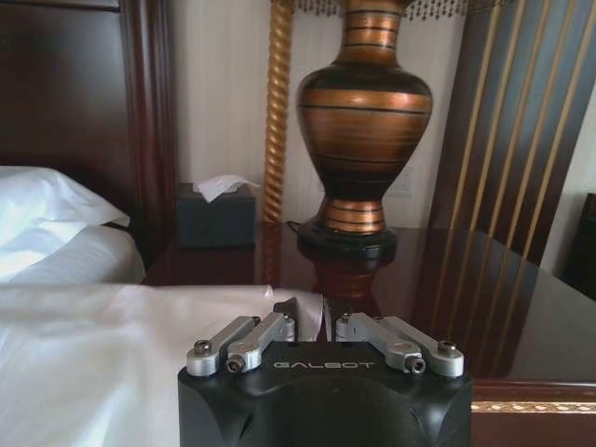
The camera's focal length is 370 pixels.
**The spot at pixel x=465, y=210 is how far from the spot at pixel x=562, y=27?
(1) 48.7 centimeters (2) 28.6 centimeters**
(1) 48.7 centimeters

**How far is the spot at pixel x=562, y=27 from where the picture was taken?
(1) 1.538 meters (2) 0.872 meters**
(2) 0.872 meters

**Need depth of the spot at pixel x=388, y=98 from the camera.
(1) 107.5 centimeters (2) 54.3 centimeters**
(2) 54.3 centimeters

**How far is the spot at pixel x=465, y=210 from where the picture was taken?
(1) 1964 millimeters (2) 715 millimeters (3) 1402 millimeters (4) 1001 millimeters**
(4) 1001 millimeters

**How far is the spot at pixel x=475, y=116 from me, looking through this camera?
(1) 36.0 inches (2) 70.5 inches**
(1) 36.0 inches

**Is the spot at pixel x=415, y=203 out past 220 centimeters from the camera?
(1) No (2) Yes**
(1) No

